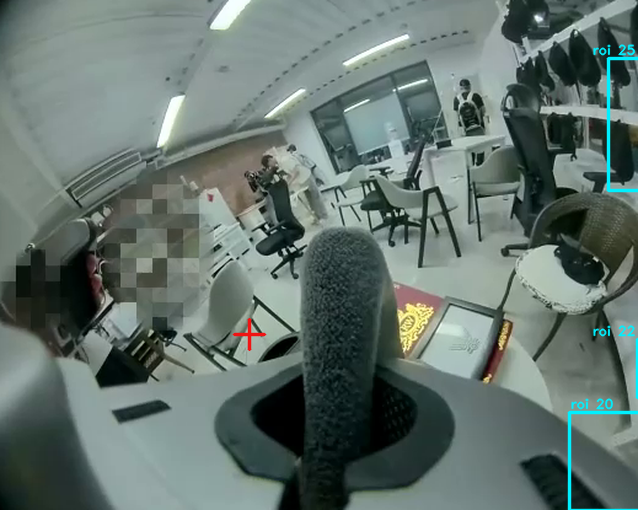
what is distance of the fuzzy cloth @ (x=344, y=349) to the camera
7 centimeters
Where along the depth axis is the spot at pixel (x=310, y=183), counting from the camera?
312 centimeters
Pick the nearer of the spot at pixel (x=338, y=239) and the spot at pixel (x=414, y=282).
the spot at pixel (x=338, y=239)
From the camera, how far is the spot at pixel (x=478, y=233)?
126 centimeters
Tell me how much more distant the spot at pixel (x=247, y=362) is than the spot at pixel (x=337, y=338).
131 centimeters
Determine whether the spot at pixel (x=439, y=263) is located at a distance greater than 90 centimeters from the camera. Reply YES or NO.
YES
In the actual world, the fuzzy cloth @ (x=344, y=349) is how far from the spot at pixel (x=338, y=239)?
4 centimeters
